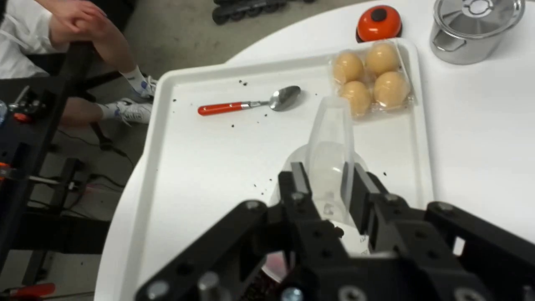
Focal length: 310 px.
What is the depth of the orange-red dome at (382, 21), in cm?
45.8
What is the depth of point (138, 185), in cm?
51.8
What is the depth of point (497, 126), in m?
0.396
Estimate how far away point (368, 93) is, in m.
0.430
